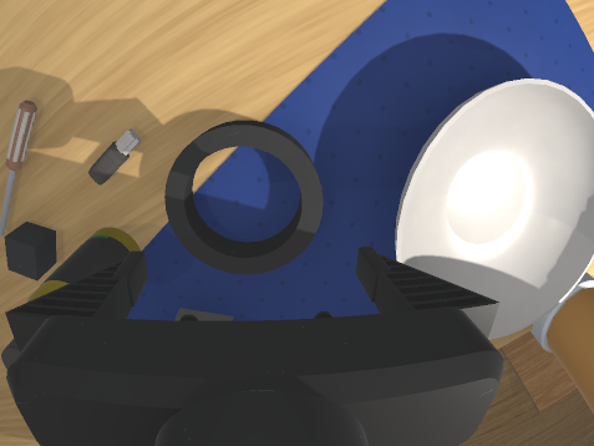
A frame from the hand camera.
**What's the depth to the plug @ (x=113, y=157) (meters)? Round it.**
Around 0.22 m.

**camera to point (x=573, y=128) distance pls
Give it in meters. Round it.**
Estimated at 0.20 m.

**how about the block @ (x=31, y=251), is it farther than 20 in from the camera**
No

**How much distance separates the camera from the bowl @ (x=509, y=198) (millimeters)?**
It's about 255 mm away.

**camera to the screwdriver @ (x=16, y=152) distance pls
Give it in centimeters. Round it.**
Estimated at 21 cm.

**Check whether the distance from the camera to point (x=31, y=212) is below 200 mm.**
No

